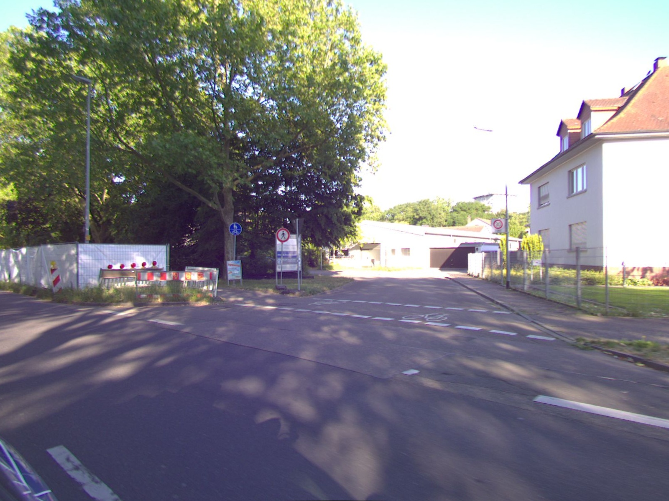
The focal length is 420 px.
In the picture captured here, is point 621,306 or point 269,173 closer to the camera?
point 621,306

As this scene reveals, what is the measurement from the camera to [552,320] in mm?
8906

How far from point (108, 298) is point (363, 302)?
8.59m

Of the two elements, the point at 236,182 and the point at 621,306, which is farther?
the point at 236,182

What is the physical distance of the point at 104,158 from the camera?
23.3 meters

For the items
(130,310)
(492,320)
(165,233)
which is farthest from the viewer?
(165,233)

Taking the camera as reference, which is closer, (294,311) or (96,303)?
(294,311)

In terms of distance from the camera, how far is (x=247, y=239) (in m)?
25.2

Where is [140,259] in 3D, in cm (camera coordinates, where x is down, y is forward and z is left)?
(34, 1745, 808)

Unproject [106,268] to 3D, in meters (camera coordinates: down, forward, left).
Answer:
(0.68, 16.46, 8.92)

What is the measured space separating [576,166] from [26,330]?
2558 cm

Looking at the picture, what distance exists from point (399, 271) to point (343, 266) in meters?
8.67

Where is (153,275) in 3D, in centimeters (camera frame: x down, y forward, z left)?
(83, 1421, 614)

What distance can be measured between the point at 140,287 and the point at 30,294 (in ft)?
23.0

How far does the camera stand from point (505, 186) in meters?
17.4

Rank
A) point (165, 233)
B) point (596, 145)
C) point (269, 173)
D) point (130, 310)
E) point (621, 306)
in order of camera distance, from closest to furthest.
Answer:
1. point (621, 306)
2. point (130, 310)
3. point (596, 145)
4. point (269, 173)
5. point (165, 233)

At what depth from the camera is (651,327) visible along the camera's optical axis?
758cm

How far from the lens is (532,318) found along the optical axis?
931 centimetres

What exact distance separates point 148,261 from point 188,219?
47.0 ft

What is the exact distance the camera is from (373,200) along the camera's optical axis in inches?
1083

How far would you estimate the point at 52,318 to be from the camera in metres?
10.3

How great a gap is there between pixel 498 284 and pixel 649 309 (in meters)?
10.0

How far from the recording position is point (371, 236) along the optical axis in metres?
44.2
